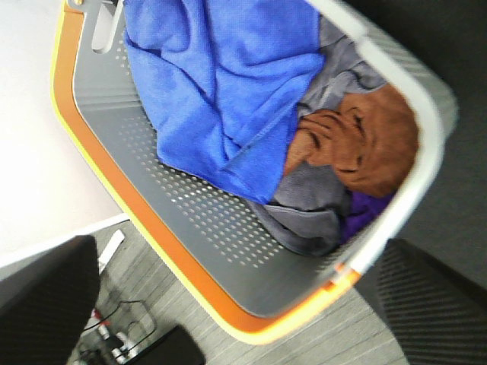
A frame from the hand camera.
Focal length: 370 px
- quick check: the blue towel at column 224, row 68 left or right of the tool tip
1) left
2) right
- 1
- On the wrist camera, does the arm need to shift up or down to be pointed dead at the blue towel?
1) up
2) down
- 1
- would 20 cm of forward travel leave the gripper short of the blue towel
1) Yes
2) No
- 1
